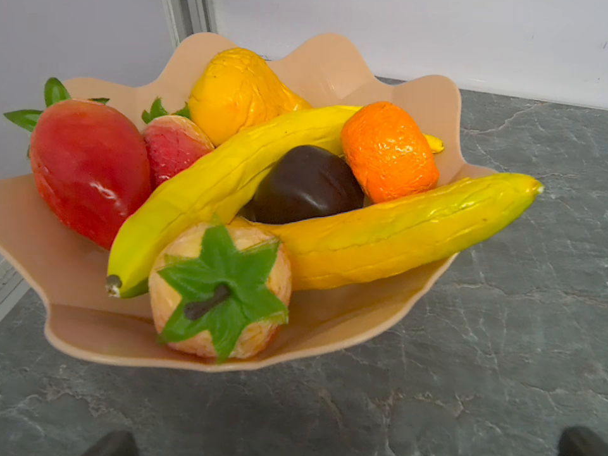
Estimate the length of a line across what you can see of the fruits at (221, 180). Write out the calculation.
Physical span: about 3.0 cm
Opposite edges: (204, 156), (240, 208)
Span in pixels = sqrt((240 - 204)^2 + (208 - 156)^2) = 63 px
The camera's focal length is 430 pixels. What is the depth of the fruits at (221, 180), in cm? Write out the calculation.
Depth = focal length * physical span / span in pixels = 430 * 3.0 / 63 = 20.5 cm
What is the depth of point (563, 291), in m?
0.244
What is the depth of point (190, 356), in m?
0.144
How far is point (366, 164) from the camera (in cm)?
21.2
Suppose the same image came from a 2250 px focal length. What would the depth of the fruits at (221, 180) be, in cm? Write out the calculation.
Depth = focal length * physical span / span in pixels = 2250 * 3.0 / 63 = 107.1 cm
